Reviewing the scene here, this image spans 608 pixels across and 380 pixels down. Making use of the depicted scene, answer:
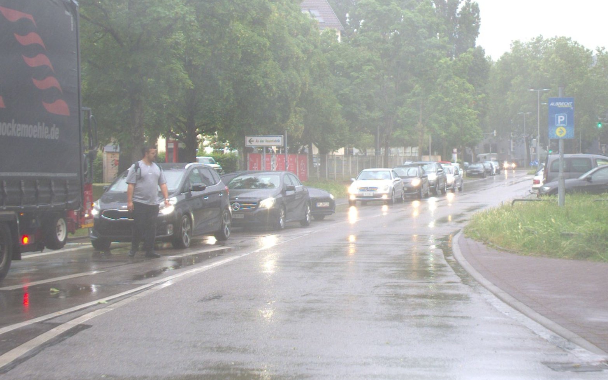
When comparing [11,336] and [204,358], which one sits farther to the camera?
[11,336]

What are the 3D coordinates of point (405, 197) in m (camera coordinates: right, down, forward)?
(3.89, 0.30, 51.05)

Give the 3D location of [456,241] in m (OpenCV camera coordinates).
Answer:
(3.03, 1.03, 26.64)

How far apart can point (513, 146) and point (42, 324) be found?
4600mm

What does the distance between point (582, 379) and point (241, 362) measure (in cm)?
256

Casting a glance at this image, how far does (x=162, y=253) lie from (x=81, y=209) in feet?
7.37

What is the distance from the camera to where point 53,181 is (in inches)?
736

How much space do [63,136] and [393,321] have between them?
293 inches

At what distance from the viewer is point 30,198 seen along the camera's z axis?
697 inches

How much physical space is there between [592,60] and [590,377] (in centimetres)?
235

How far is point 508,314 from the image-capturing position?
46.6 ft

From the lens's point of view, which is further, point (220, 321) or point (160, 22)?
point (160, 22)

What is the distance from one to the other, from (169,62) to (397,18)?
124 feet

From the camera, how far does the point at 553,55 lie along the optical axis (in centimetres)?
983

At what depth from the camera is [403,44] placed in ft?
244

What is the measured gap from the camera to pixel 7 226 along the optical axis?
676 inches

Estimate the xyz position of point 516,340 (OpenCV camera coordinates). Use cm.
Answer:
(189, 133, 1186)

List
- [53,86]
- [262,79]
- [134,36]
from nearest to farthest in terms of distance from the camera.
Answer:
1. [53,86]
2. [134,36]
3. [262,79]

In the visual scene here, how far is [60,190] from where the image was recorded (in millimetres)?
18802

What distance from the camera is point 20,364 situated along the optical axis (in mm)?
9872

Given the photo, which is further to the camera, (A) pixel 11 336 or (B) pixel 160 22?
(B) pixel 160 22

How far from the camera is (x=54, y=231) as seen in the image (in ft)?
63.8

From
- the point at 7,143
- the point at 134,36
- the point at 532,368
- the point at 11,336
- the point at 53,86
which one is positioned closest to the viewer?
the point at 532,368
